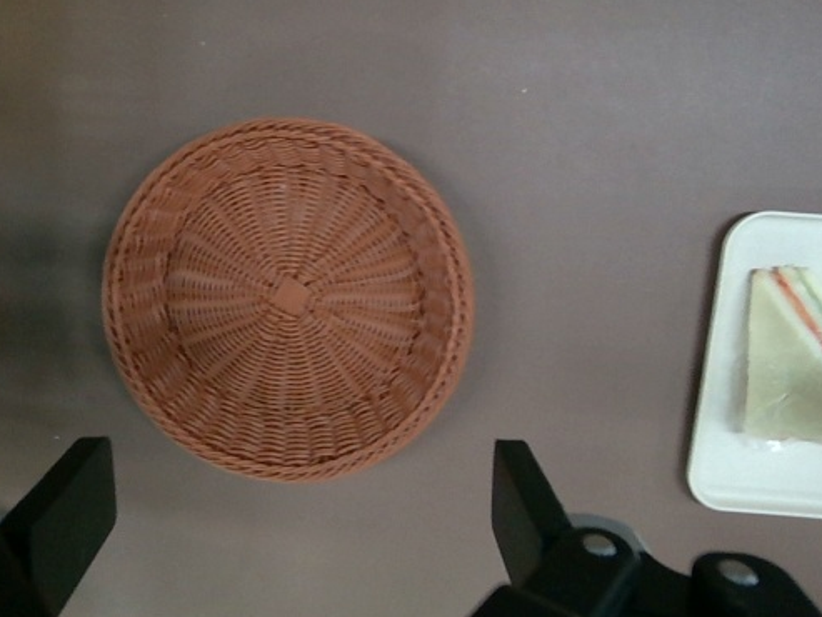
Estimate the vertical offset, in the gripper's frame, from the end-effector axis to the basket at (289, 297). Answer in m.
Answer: down: 0.058m
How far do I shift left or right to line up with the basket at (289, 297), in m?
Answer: left: 0.042m
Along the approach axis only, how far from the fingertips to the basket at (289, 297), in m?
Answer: around 0.379m
